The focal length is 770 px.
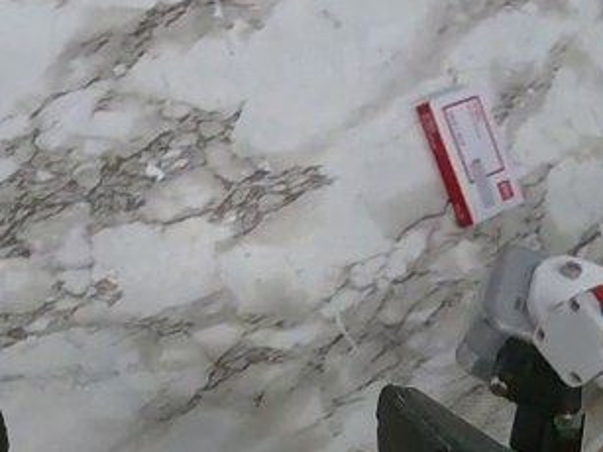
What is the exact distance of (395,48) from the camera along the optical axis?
0.42 m

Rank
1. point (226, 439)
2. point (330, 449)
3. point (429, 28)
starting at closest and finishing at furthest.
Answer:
1. point (226, 439)
2. point (330, 449)
3. point (429, 28)

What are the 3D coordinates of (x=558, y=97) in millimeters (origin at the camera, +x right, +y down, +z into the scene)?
(149, -74, 477)

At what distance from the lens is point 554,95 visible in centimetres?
47.5

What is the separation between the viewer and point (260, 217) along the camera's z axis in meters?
0.36

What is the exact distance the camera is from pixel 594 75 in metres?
0.50

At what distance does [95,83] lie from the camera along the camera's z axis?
1.100 ft

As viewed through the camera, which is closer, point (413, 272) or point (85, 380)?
point (85, 380)

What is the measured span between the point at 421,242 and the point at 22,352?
0.21 m

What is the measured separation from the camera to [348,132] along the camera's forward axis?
0.40 metres

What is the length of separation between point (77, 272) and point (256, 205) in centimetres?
9.1

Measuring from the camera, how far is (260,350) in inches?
13.78

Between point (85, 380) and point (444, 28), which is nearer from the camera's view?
point (85, 380)

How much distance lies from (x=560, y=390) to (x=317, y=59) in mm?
230

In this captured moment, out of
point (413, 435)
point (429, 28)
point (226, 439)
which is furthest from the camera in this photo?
point (429, 28)

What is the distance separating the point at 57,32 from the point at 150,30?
42mm

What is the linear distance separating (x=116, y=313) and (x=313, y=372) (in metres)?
0.10

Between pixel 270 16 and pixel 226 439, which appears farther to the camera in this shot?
pixel 270 16

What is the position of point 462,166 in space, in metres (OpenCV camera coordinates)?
(0.083, -0.030, 0.415)

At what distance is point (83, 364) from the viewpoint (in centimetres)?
30.9

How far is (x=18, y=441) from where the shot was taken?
0.29 meters

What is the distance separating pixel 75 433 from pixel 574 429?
0.19 meters

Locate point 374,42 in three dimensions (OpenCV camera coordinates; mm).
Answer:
(36, -94, 416)
